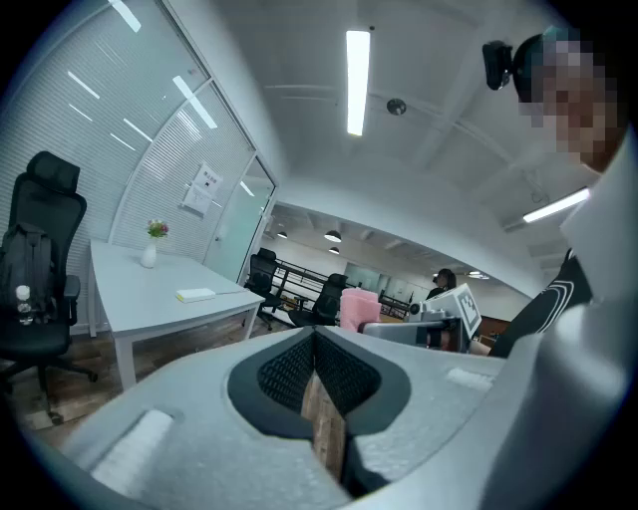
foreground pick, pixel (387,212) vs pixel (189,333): Pixel (189,333)
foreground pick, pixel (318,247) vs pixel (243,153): Pixel (243,153)
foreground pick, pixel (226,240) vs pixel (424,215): Pixel (226,240)
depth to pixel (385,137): 2.25 m
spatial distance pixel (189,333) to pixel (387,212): 3.51 m
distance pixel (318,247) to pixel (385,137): 3.57 m
